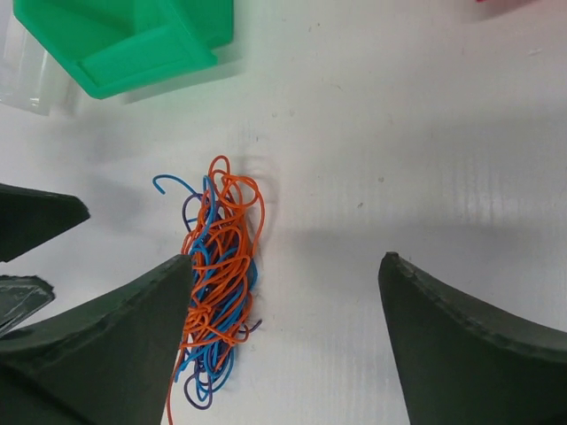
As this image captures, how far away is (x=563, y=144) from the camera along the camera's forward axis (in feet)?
0.491

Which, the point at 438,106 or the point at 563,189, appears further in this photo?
the point at 438,106

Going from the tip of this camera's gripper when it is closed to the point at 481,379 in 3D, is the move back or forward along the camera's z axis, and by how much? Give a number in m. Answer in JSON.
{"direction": "back", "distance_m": 0.076}

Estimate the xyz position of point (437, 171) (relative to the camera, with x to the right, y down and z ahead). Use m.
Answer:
(0.071, -0.019, 0.177)

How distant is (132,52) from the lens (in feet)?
0.766

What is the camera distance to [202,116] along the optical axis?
261 millimetres

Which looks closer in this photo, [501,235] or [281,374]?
[501,235]

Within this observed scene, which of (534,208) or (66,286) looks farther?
(66,286)

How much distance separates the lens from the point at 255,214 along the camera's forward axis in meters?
0.235

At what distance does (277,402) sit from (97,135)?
261 mm

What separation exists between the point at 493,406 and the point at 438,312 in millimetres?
27

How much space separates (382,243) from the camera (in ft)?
0.628

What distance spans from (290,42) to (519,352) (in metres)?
0.204

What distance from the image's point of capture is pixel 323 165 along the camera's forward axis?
0.689ft

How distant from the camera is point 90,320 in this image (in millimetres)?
82

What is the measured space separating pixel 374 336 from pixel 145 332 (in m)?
0.127

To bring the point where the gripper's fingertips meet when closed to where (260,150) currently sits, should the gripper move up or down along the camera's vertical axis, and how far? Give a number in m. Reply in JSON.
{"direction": "up", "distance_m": 0.056}

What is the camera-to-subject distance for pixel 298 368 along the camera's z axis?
0.219m

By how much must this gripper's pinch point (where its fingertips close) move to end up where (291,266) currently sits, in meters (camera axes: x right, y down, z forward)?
(0.005, 0.014, 0.072)

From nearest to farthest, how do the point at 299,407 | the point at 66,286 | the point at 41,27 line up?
the point at 299,407, the point at 41,27, the point at 66,286

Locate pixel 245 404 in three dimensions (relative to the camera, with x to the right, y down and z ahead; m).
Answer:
(-0.025, 0.121, 0.240)

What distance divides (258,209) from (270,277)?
0.042 m

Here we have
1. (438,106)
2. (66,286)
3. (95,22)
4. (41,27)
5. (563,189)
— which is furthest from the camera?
(66,286)

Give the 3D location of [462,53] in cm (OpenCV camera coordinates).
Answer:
(8.0, -7.2, 17.0)

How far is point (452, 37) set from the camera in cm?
17.2

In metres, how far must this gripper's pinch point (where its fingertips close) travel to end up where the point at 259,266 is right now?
0.088

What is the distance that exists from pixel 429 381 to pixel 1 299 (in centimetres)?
17.7
